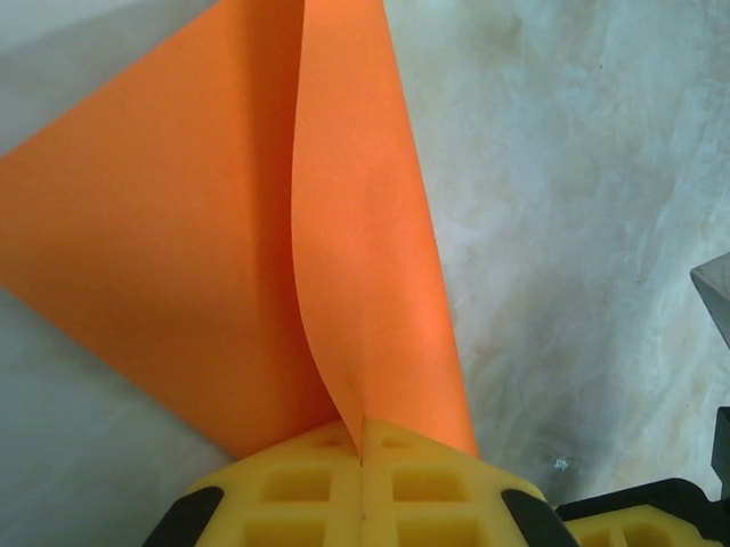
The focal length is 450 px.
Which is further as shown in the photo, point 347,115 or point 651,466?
point 651,466

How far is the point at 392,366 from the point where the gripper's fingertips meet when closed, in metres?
0.017

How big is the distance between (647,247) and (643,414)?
2.84 inches

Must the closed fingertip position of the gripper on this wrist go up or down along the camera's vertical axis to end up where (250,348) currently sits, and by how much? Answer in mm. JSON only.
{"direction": "up", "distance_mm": 22}

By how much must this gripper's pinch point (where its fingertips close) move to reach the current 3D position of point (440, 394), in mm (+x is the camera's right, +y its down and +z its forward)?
(19, -6, 12)

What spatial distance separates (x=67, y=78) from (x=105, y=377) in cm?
4.2

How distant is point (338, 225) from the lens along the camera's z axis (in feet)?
0.280

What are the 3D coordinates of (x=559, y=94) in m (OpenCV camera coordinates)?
(0.060, -0.054, 0.132)

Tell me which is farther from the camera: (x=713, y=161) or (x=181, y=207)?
(x=713, y=161)

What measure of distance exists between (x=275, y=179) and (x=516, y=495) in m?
0.061

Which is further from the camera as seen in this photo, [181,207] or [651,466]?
[651,466]

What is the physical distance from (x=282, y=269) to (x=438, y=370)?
0.047 m

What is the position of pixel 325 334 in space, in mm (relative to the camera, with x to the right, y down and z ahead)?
(-6, 11, 86)

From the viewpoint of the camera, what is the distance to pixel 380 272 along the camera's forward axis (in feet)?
0.302

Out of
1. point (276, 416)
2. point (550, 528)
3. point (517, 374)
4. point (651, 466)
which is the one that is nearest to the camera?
point (550, 528)

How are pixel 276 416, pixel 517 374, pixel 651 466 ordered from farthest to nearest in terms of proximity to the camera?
1. pixel 651 466
2. pixel 517 374
3. pixel 276 416

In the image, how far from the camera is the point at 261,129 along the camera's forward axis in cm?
7.5

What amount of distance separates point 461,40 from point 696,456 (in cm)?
25.6

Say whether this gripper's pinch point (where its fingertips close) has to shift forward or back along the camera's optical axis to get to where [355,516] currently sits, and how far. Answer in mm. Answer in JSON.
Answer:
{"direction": "back", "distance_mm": 37}

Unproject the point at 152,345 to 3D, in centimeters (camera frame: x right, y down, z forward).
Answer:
(-3.2, 1.1, 6.9)

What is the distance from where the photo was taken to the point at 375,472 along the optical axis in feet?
0.223

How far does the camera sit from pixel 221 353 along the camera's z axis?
0.247ft

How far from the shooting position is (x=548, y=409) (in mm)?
142

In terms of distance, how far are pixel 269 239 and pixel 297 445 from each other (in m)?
0.036

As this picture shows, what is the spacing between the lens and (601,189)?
5.96 inches

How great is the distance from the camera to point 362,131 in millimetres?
86

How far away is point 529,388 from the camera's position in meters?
0.135
